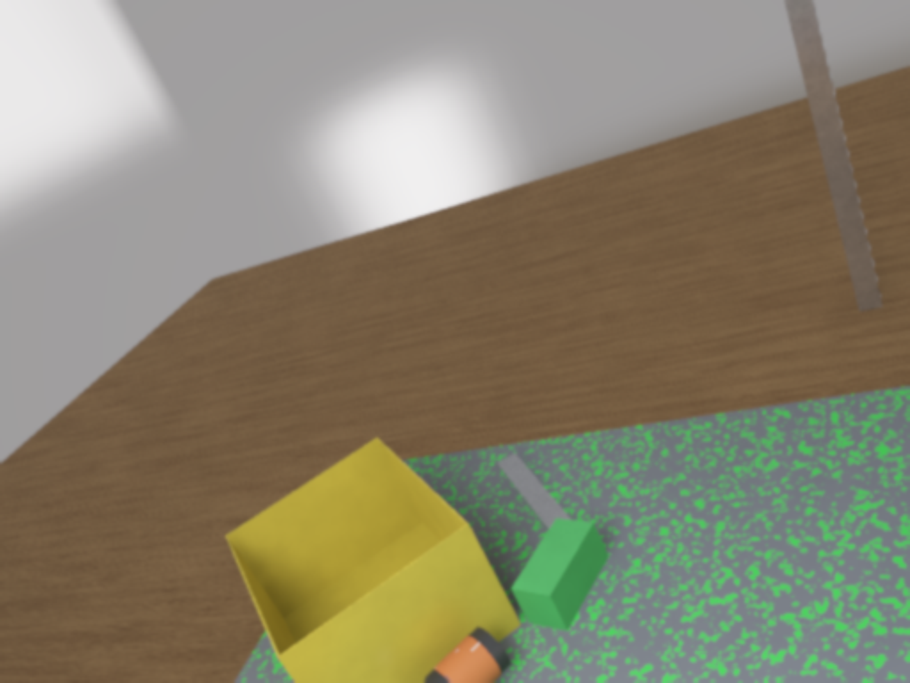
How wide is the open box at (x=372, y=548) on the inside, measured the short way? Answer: About 231 millimetres
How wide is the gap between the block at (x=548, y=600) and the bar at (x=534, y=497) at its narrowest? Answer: About 29 millimetres
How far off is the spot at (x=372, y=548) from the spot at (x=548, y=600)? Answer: About 353 millimetres
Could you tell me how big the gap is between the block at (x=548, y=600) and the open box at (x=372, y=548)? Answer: About 10 millimetres
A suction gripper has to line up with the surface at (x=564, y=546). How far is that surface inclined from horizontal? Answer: About 0°
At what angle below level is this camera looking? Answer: About 23°
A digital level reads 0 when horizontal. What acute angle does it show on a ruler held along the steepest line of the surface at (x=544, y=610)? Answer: About 90°
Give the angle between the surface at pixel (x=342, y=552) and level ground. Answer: About 90°
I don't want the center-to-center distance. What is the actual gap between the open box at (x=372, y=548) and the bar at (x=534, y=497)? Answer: About 105 millimetres
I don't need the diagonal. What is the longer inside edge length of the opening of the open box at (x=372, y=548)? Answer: About 285 millimetres
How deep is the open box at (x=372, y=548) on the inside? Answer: About 154 millimetres
